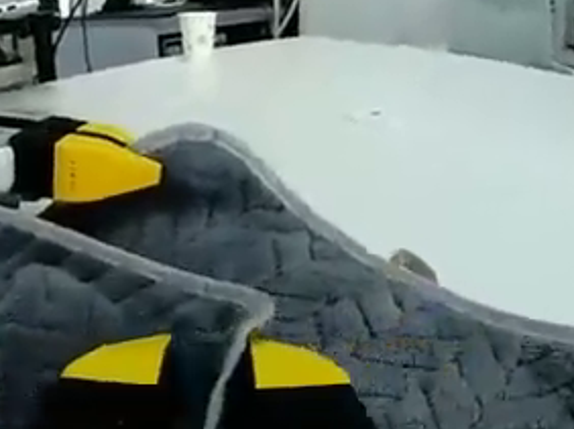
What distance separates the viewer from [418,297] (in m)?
0.158

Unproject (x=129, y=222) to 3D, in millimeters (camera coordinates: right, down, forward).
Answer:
(-72, 5, 188)

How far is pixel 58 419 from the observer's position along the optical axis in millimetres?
67

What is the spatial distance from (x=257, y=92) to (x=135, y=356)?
442mm

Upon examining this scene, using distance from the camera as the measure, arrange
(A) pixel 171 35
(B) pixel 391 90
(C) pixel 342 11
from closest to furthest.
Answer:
(B) pixel 391 90, (A) pixel 171 35, (C) pixel 342 11

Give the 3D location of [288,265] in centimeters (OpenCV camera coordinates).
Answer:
(0.1, 2.0, 17.2)

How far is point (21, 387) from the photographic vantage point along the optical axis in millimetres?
95

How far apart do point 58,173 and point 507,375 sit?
0.631 feet

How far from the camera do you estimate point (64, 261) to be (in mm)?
141

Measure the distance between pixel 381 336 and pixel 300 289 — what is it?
0.117 ft

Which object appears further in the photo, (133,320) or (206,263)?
(206,263)

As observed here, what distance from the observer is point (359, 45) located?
0.907m

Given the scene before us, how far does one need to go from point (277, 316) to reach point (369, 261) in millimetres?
54

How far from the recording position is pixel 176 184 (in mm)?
191

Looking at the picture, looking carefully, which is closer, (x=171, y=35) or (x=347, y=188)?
(x=347, y=188)

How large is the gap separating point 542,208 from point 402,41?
2.367 metres

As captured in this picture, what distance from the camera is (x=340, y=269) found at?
0.559 feet

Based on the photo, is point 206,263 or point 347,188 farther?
point 347,188

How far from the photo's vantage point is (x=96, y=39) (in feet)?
7.407

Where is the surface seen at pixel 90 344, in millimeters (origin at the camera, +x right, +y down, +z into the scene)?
(-56, 41, 114)

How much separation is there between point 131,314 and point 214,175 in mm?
84

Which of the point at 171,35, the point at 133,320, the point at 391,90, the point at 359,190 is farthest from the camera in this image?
the point at 171,35

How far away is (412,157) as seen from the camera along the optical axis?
332 millimetres
